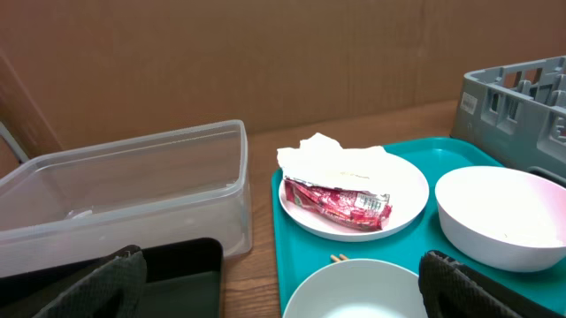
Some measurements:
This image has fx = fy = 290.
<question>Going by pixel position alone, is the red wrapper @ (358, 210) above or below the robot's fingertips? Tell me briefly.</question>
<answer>The red wrapper @ (358, 210) appears above the robot's fingertips in the picture.</answer>
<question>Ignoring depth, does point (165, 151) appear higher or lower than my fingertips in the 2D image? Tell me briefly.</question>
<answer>Point (165, 151) is higher in the 2D image.</answer>
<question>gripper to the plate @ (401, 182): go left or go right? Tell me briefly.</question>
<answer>The plate @ (401, 182) lies to the gripper's right.</answer>
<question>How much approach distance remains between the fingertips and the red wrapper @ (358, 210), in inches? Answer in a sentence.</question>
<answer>Ignoring sideways offset, the red wrapper @ (358, 210) is ahead of the fingertips along the gripper's axis by 7.8 in.</answer>
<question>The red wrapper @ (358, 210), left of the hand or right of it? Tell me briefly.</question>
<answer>Measured against the claw, the red wrapper @ (358, 210) lies right.</answer>
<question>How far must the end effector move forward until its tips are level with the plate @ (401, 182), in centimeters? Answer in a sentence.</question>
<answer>The approach depth from the fingertips to the plate @ (401, 182) is about 25.9 cm.</answer>
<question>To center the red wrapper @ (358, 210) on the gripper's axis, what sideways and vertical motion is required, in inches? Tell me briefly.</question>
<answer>The gripper should go 3.4 in right and 4.8 in down.</answer>
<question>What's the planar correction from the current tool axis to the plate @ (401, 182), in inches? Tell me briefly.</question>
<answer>You'd move 6.2 in right and 4.8 in down.</answer>
